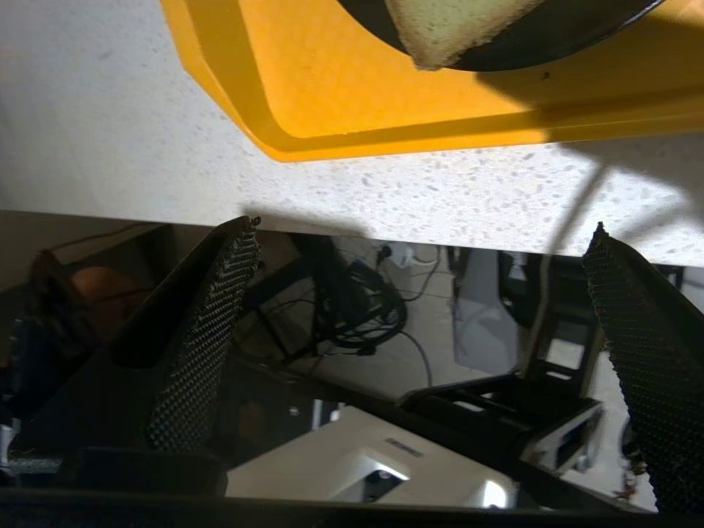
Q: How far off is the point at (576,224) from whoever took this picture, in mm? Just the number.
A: 199
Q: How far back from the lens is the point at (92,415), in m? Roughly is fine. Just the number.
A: 0.07
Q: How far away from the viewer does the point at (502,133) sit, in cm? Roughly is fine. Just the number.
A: 19
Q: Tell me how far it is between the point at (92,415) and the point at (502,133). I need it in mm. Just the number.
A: 168
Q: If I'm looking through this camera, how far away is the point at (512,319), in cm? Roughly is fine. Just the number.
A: 92
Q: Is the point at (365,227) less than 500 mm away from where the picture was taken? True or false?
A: True.
